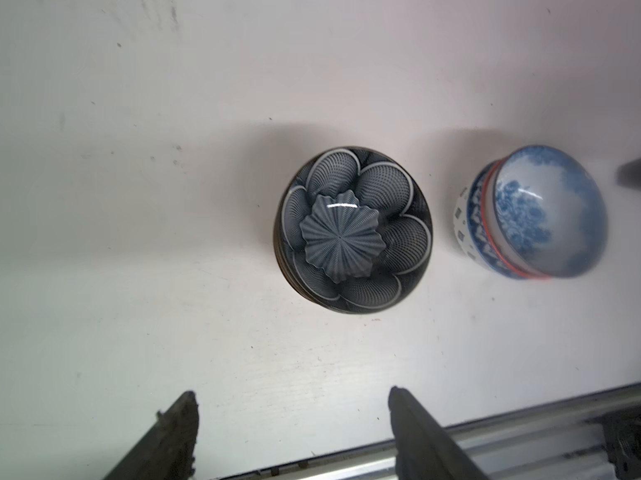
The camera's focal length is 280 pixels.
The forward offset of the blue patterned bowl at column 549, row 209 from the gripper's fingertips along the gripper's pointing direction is 8.7 inches.
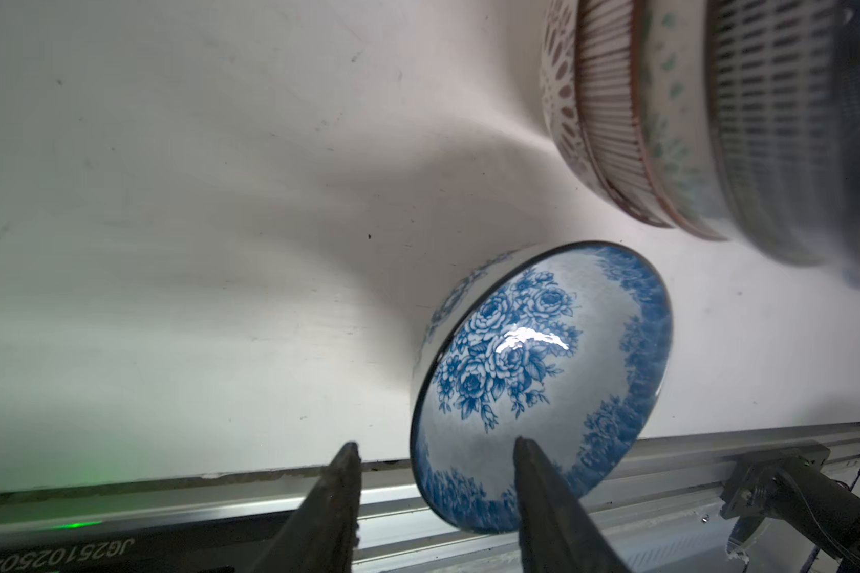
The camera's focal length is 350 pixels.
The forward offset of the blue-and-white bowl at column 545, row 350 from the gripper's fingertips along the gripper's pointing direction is 3.1 inches.
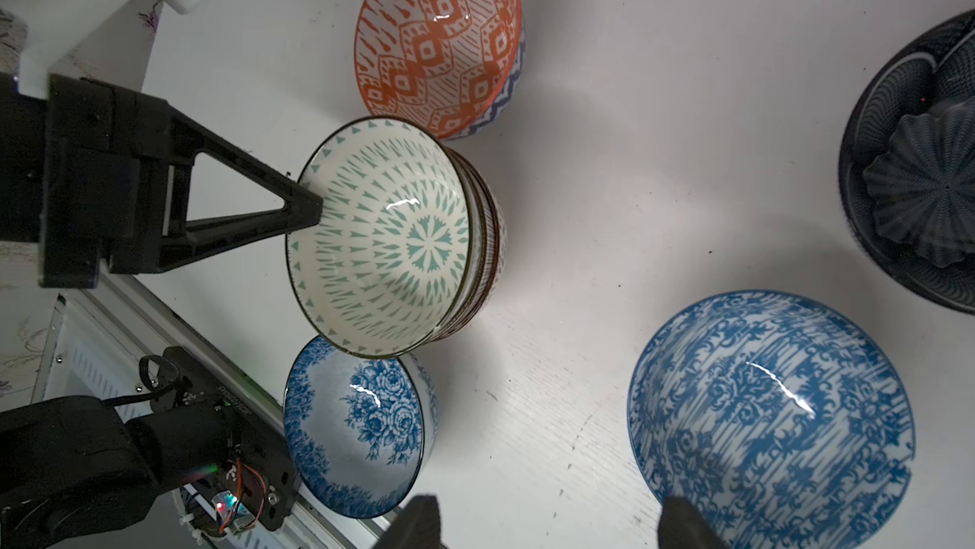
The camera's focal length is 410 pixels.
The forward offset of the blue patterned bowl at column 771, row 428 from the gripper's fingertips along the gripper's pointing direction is 4.3 inches.
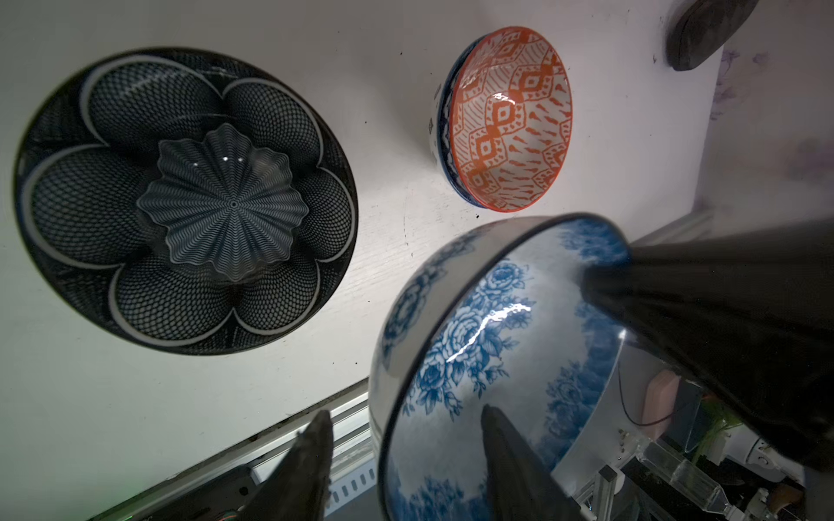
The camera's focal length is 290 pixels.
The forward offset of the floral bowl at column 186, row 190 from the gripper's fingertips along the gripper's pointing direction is 3.3 inches.
